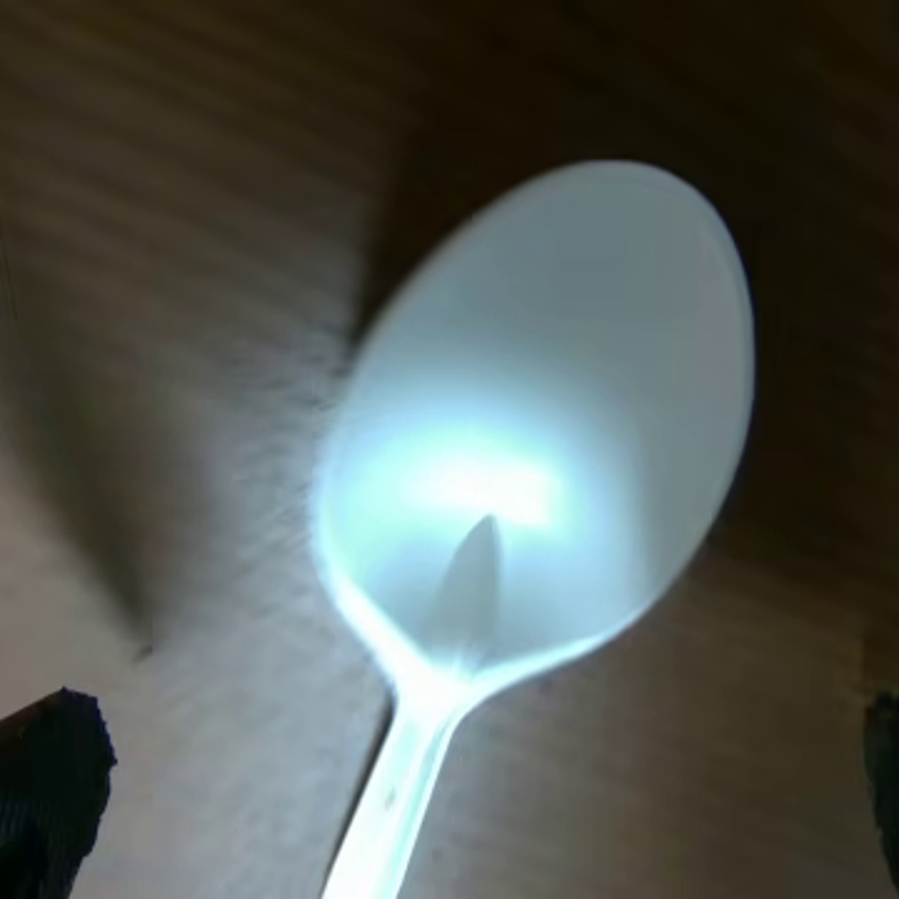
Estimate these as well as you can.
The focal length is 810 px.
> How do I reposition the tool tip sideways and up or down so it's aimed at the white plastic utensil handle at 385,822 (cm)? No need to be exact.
1 cm left, then 3 cm down
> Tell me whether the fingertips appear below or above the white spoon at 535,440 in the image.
below
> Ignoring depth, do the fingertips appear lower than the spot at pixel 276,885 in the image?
no
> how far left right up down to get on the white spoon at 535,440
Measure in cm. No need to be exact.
1 cm right, then 4 cm up
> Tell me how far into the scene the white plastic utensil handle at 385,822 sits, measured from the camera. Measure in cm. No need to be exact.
12 cm
